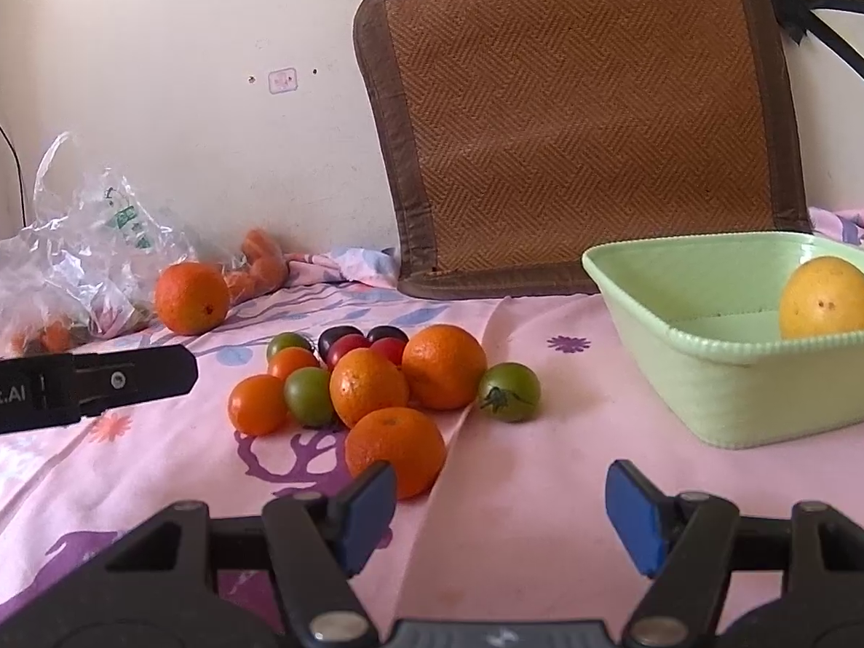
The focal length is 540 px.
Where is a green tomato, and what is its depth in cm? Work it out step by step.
Location: (509, 391)
Edges: (477, 392), (541, 392)
Apparent size = 541 - 477 = 64 px
Actual size ≈ 2.8 cm
Depth = focal length · actual size / apparent size = 540 · 2.8 / 64 = 23.6 cm
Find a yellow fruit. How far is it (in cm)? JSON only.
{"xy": [833, 300], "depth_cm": 20.5}
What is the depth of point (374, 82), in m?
0.47
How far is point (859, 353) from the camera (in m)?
0.18
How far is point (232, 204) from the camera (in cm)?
54.9
